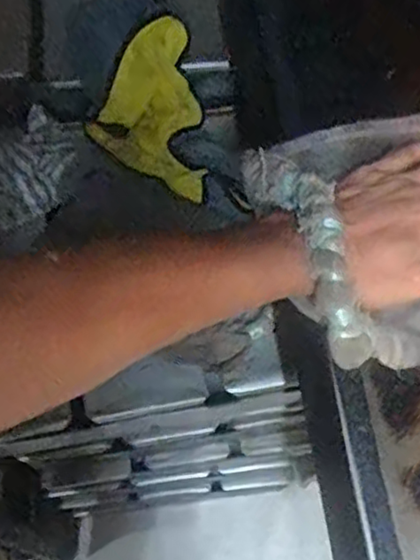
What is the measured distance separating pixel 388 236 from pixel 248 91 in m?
0.48

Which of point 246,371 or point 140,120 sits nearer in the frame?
point 246,371

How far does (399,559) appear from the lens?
0.35m

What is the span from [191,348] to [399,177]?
33.4cm

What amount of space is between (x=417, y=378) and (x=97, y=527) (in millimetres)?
1001

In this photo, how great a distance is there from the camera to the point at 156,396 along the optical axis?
26.96 inches

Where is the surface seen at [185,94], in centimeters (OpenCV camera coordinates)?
(-2.8, -21.9, 80.9)

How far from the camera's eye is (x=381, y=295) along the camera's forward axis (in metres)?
0.40

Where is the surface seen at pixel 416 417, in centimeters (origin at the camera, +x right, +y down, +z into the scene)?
(12.7, 8.4, 39.0)

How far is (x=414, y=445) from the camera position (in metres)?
0.38

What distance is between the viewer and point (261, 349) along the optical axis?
2.282 feet

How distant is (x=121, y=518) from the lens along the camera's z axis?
1.25 meters

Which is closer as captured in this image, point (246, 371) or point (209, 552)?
point (246, 371)

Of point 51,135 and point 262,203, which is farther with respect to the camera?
point 51,135

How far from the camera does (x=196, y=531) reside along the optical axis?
1.26m

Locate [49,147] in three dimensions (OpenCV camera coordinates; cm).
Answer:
(-18.7, -15.3, 79.9)

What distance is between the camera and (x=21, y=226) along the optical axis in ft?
2.73

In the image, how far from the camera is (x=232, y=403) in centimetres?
69.0

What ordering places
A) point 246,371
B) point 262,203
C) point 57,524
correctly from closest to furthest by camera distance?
point 262,203 < point 246,371 < point 57,524

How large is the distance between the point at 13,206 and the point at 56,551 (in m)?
0.68

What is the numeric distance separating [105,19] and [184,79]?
148 mm

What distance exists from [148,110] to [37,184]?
15.9 centimetres

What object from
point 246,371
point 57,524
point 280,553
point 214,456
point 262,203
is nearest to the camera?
point 262,203
